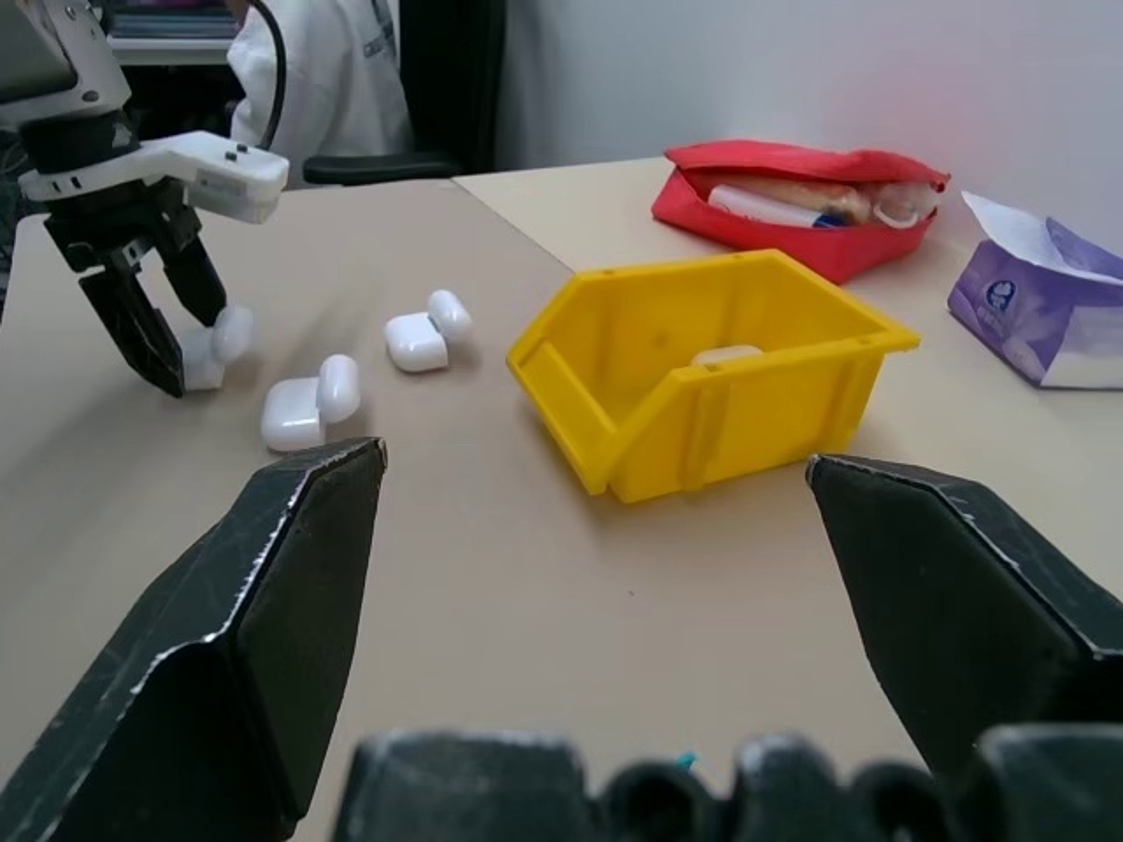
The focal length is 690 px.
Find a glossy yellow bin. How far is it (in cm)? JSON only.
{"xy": [644, 421], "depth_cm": 28.9}
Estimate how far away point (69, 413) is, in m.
0.355
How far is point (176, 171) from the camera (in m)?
0.331
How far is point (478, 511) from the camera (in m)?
0.317
